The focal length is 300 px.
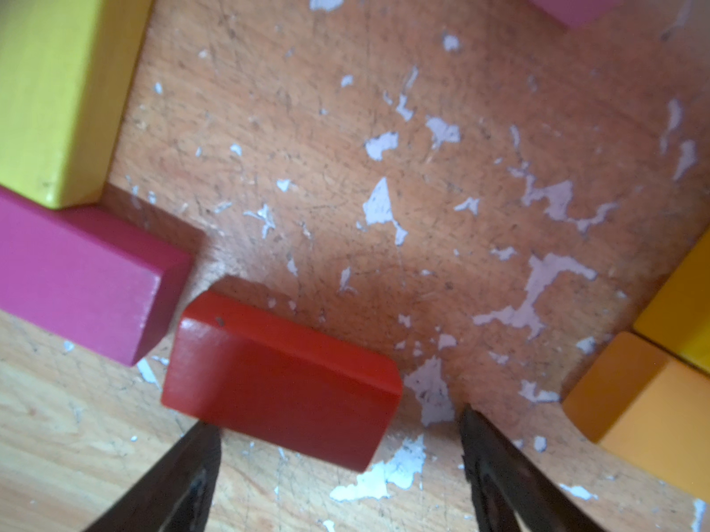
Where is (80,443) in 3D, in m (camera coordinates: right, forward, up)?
(-0.095, 0.099, -0.057)

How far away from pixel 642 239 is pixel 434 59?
74 mm

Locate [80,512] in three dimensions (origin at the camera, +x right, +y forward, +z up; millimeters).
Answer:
(-101, 107, -85)

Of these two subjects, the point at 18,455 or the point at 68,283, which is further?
the point at 18,455

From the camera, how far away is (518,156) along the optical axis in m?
0.080

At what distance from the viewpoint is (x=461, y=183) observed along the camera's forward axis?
3.20 inches

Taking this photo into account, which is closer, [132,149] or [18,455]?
[132,149]

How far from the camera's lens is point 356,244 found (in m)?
0.085

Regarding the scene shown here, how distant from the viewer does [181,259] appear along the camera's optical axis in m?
0.078

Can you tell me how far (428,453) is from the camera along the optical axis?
104 millimetres

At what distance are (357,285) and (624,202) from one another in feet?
0.247

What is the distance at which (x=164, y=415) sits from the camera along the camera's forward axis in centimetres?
9.7

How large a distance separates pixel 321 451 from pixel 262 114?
0.087 metres

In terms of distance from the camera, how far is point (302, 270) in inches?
3.39

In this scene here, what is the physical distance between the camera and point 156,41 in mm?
70

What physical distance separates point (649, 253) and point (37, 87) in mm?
156

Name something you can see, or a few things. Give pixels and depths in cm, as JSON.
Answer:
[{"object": "dark red block", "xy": [284, 377], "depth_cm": 7.9}, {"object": "magenta block", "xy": [49, 267], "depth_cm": 6.8}]
